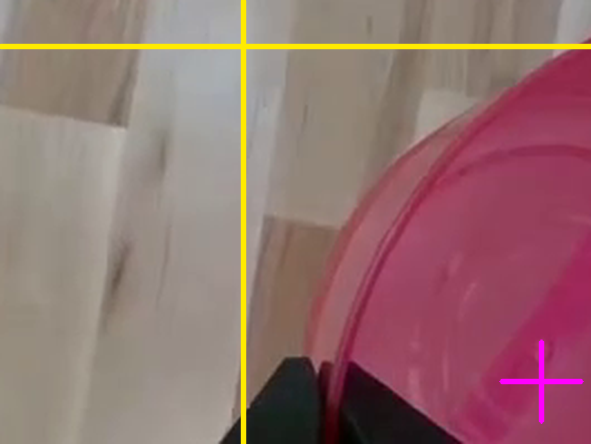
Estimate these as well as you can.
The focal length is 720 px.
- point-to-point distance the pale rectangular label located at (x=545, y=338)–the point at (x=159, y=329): 11.6 centimeters
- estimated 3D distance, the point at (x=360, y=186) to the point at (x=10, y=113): 10.7 centimeters
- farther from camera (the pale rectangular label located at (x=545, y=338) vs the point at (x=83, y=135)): the point at (x=83, y=135)
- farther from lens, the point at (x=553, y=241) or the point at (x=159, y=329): the point at (x=159, y=329)
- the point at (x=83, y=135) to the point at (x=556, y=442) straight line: 14.9 centimeters
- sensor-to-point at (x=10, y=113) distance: 20.4 centimeters
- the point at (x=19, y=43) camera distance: 20.6 centimeters
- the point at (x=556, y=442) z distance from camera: 13.9 centimeters
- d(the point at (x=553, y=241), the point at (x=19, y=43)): 15.4 centimeters
